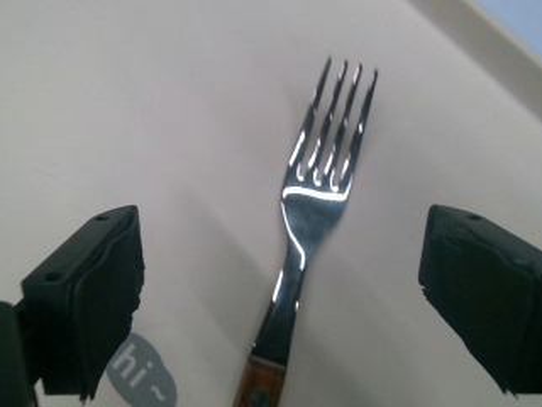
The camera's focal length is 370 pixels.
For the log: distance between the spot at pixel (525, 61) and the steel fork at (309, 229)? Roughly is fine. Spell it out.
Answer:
One hundred four millimetres
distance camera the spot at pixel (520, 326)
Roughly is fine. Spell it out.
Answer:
Sixty-nine millimetres
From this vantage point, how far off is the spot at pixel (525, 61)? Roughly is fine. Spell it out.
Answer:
One hundred forty-five millimetres
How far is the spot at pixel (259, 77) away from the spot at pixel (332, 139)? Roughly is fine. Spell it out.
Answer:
Forty-one millimetres
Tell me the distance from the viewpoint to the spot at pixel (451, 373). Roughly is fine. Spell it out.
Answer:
One hundred thirty-one millimetres
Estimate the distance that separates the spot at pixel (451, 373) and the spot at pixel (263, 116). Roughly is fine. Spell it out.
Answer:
One hundred seventeen millimetres
